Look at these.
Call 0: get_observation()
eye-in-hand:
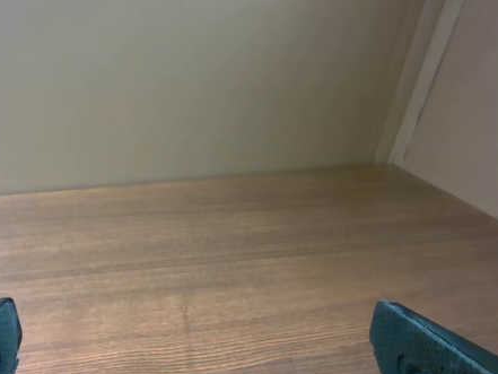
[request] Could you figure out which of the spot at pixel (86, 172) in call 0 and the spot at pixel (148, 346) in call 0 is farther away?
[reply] spot at pixel (86, 172) in call 0
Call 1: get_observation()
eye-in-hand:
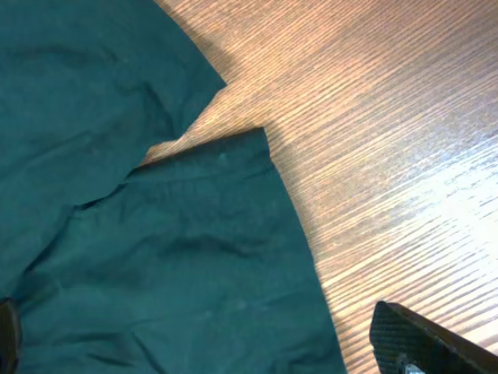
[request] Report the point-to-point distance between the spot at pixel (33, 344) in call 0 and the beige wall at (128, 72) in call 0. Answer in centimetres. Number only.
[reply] 37.9
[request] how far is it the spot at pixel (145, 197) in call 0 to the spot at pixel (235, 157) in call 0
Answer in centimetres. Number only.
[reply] 17.7
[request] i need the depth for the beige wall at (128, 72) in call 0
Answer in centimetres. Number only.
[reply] 52.2
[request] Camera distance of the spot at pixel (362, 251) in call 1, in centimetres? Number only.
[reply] 32.7
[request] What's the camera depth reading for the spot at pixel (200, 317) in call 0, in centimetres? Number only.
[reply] 35.2
